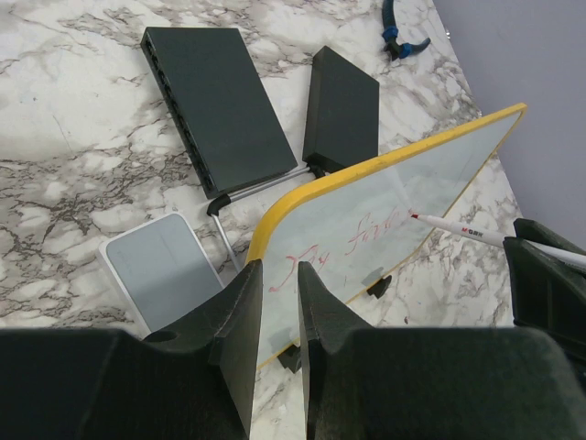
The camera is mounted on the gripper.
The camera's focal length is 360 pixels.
### Range to the whiteboard at pixel (366, 228)?
0.234 m.

### How far does the camera sit from the marker at pixel (458, 228)?
0.264 m.

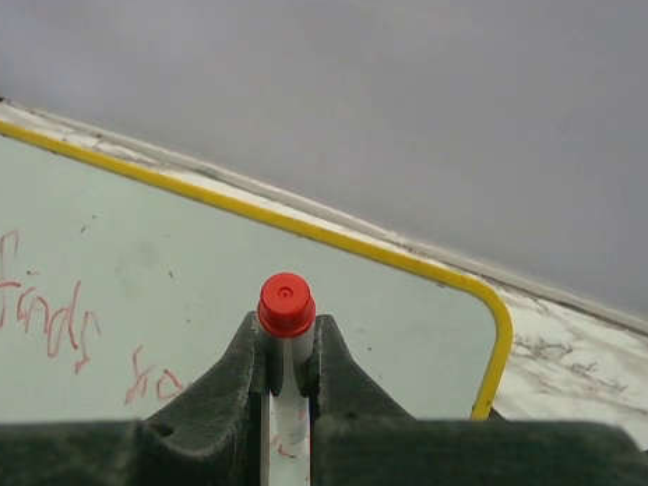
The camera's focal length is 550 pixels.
### Range to the white marker at pixel (285, 305)?
0.101 m.

### How far does the camera sit from point (362, 196)?
0.666 m.

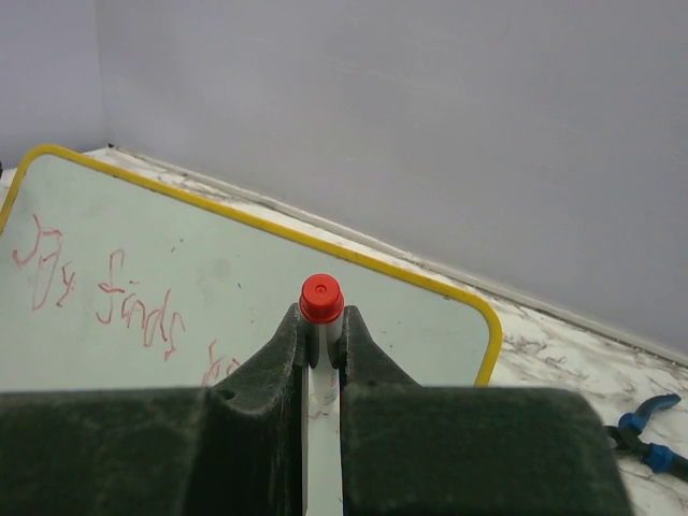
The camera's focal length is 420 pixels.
### Range to point (118, 478)?
0.034 m.

### How far does the camera sit from the marker at pixel (320, 306)?
0.100 m.

